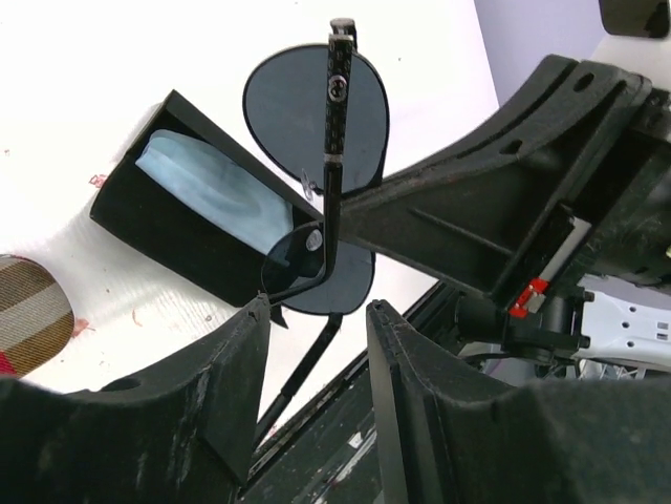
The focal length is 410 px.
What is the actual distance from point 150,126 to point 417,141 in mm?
317

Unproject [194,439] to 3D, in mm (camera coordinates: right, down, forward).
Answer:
(-25, 31, 70)

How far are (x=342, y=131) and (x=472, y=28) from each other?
55.7 cm

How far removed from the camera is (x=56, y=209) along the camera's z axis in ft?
0.806

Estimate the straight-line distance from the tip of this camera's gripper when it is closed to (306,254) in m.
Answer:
0.044

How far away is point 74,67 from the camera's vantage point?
0.253 metres

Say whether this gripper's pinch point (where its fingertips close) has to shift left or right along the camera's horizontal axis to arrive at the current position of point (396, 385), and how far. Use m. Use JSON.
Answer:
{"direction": "right", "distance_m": 0.018}

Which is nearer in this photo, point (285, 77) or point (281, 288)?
point (285, 77)

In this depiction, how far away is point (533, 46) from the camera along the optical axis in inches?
23.20

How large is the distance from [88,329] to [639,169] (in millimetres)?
297

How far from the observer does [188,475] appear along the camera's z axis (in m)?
0.068

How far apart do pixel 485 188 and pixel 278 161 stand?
0.085 metres

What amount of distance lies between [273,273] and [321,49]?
0.104 m

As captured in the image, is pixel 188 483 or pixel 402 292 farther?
pixel 402 292

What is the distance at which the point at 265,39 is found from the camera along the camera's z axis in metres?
0.348

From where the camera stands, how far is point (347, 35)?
0.125 meters

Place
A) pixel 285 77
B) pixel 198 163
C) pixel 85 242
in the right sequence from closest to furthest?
pixel 285 77 < pixel 85 242 < pixel 198 163

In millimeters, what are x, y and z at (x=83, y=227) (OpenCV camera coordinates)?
(-160, -19, 255)

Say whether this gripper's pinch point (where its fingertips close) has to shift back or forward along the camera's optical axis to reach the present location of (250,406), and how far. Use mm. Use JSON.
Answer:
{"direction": "back", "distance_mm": 35}

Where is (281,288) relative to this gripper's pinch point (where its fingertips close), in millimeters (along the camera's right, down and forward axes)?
(-21, -4, 52)

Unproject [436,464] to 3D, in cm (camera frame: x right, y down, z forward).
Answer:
(1.4, 3.0, 5.9)

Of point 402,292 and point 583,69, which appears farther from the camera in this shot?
point 402,292

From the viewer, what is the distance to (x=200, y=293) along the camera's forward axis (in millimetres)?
306

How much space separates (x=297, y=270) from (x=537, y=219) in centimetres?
10.6

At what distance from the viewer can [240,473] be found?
0.103m

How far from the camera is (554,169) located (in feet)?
0.525

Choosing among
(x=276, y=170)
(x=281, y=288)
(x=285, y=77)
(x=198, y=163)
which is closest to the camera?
(x=285, y=77)
